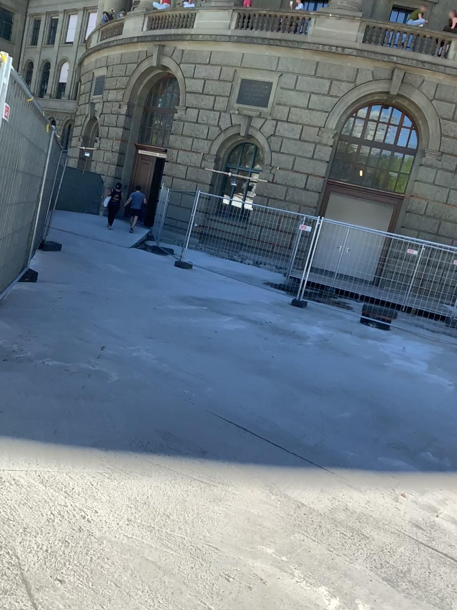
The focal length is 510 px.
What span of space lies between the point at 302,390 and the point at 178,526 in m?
2.68

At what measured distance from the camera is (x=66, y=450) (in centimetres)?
265

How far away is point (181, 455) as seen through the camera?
2.93 meters

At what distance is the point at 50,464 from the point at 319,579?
1348 mm

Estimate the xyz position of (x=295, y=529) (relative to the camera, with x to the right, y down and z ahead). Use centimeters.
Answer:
(32, 109, 247)

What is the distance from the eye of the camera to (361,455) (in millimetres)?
3578

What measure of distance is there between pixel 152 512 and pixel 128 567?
0.38m

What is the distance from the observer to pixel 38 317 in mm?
4887

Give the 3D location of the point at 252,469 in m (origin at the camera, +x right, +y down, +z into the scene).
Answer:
(0.13, 0.97, 2.97)

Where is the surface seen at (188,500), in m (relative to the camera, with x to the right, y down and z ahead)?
(-0.20, 0.96, 2.49)

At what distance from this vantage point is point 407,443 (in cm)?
403

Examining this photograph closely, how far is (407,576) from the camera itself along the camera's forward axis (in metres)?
2.32

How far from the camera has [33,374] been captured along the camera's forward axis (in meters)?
3.56

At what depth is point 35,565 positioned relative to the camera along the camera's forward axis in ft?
6.01

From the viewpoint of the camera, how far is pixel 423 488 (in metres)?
3.26

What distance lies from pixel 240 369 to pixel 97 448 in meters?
2.37

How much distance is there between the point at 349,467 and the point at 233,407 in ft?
3.23
